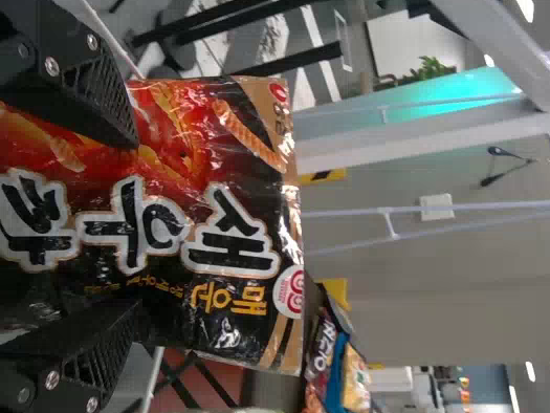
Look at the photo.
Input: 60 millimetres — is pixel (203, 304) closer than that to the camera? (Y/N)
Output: N
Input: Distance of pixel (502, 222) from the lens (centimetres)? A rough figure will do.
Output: about 136 centimetres
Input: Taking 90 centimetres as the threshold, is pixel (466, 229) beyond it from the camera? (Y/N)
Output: Y
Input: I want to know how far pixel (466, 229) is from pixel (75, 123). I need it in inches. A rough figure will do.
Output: about 60 inches
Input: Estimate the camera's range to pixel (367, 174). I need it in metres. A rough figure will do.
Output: about 1.86 metres
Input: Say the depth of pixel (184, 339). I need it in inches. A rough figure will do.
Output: about 6 inches
